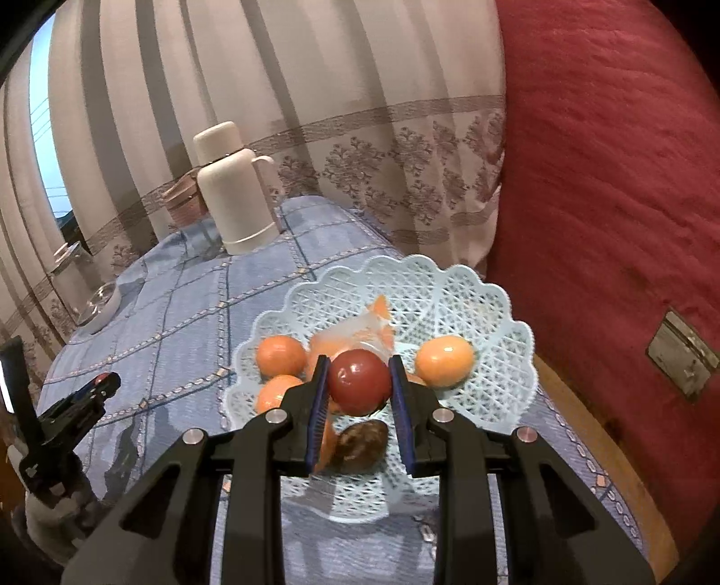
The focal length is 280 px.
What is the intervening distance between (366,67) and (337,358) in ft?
2.539

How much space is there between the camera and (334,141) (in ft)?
2.002

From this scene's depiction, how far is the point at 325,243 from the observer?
426 mm

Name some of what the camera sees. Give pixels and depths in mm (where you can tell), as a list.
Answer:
- crumpled clear plastic wrapper (360,331)
- small brownish round fruit (362,446): 148 mm

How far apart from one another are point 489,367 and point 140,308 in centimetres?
57.7

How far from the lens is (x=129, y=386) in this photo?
26.9cm

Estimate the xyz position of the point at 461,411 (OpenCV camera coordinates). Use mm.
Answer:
(74, 83, 173)

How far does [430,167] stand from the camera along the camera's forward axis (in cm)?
72.7

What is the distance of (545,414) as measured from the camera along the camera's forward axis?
156mm

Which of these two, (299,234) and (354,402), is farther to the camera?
(299,234)

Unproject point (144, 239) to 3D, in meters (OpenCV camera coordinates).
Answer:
(-0.594, -0.153, 0.597)

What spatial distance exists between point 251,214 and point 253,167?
0.288ft

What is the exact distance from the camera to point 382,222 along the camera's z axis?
2.826 ft

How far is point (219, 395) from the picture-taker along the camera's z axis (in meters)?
0.236

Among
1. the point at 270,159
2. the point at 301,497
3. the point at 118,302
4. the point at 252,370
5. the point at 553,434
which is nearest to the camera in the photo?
the point at 301,497

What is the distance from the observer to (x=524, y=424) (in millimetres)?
152

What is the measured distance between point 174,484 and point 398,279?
0.234 metres

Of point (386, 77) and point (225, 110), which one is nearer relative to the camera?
point (225, 110)
